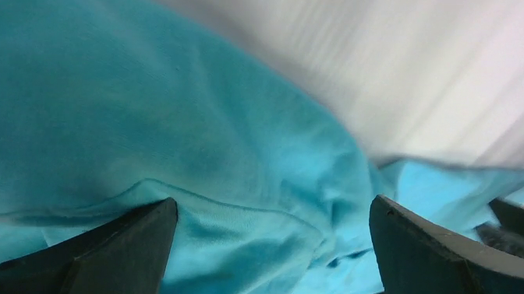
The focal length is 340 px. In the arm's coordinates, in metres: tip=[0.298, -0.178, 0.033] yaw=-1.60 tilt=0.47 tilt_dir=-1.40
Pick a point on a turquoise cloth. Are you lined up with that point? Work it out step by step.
Turquoise cloth: pixel (105, 111)
Going straight down, the gripper lands at: (260, 190)
Error right in the picture ≈ -0.050 m
Error up in the picture ≈ 0.056 m
Picture right, in the arm's axes = (cos(yaw), sin(yaw)) = (cos(-1.60), sin(-1.60)) = (-0.029, -1.000)
Picture up, in the arm's axes = (-sin(yaw), cos(yaw)) = (1.000, -0.029)
Move = error right × picture right + error up × picture up = -0.050 × (-0.029, -1.000) + 0.056 × (1.000, -0.029) = (0.057, 0.048) m
New position = tip + move = (0.298, -0.178) + (0.057, 0.048) = (0.355, -0.130) m
Length of the move = √(0.057² + 0.048²) = 0.075 m
Lined up (within 0.02 m)? 0.075 ≥ 0.02, so no
